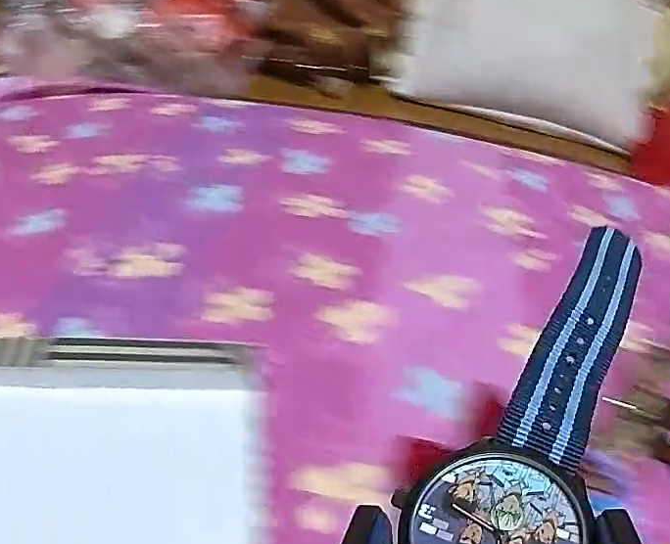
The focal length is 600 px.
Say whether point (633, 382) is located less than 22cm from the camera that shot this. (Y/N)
N
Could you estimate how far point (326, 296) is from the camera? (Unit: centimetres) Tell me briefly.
Point (326, 296) has a depth from the camera of 43.1cm.
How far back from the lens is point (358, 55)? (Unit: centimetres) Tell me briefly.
From the viewpoint of this photo, point (358, 55) is 86.3cm away.
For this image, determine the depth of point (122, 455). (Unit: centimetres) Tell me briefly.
The range from the camera to point (122, 455) is 30.4cm.
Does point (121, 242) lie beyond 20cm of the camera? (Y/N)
Y
